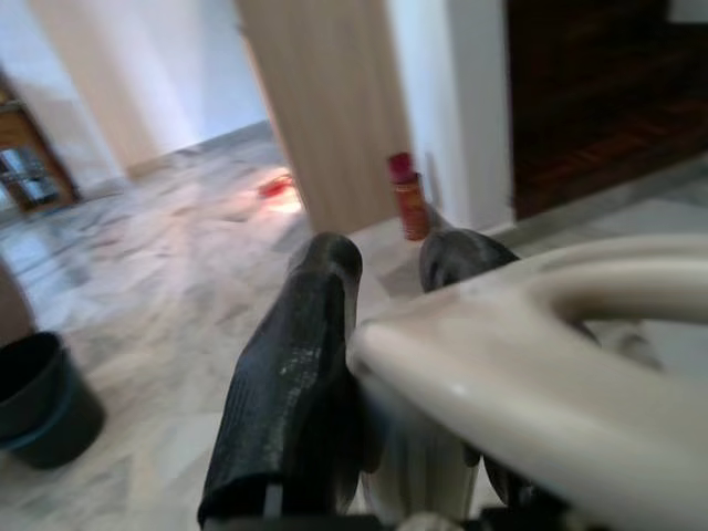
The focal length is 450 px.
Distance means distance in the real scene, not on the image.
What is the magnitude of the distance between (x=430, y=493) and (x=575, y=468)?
3.6 cm

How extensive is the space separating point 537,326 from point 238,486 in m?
0.066

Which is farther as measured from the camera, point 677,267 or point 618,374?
point 677,267

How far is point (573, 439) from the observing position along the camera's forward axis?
0.073 metres

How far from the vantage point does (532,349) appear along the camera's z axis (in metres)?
0.087

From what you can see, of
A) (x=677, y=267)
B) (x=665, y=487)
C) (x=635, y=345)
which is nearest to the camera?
(x=665, y=487)

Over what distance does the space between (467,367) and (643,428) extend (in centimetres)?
2.9

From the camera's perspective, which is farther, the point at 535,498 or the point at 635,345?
the point at 635,345

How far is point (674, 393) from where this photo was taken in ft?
0.247

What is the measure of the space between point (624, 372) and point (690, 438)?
1.5 centimetres

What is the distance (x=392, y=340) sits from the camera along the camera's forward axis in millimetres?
95

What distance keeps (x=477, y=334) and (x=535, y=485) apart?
2.9cm

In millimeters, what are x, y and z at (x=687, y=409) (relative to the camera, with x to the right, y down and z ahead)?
(54, 24, 72)

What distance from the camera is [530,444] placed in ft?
0.250

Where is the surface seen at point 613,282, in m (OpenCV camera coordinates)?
(0.063, 0.006, 0.109)

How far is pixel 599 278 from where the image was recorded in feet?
0.359

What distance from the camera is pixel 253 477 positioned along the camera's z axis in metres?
0.080

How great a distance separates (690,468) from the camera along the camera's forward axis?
67mm

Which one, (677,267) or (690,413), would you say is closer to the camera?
(690,413)

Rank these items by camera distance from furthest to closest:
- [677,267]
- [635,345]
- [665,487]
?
[635,345]
[677,267]
[665,487]

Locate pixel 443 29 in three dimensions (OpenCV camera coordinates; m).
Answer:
(0.209, -0.545, 1.057)

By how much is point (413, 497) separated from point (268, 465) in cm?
3.6

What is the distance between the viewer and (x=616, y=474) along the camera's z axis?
6.9 centimetres
